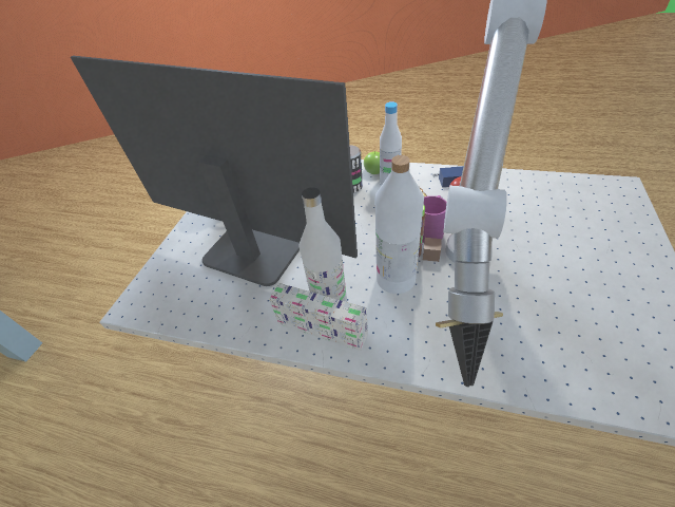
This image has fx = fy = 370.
**Question:** Find the distance between the bottle at x=389, y=141 and the mug at x=434, y=221. Measure in inches. Return JSON.
**Answer:** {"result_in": 10.4}

**Question:** The mug at x=434, y=221 — depth? Measure in inches. Return JSON.
**Answer:** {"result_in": 33.7}

**Question:** Is the camera closer to the surface at x=164, y=476 than to the surface at x=187, y=207? Return JSON.
**Answer:** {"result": false}

**Question:** Am I right that the surface at x=290, y=326 is closer to the camera than the bottle at x=389, y=141, or not? Return JSON.
**Answer:** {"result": true}

**Question:** Can you tell how far the surface at x=312, y=306 is from the camera? Measure in inches. Return JSON.
**Answer:** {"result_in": 27.5}

**Question:** So is the surface at x=287, y=315 further from the camera than 40 inches, would you say? Return JSON.
**Answer:** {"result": false}

